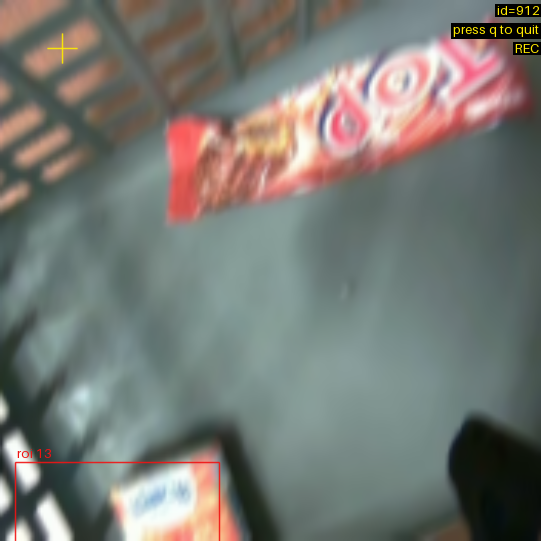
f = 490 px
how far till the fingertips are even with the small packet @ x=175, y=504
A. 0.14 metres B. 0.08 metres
B. 0.08 metres
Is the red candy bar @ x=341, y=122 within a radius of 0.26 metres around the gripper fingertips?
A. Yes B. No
A. Yes
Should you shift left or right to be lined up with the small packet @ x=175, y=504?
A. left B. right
A. left
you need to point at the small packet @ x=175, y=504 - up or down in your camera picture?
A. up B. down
B. down
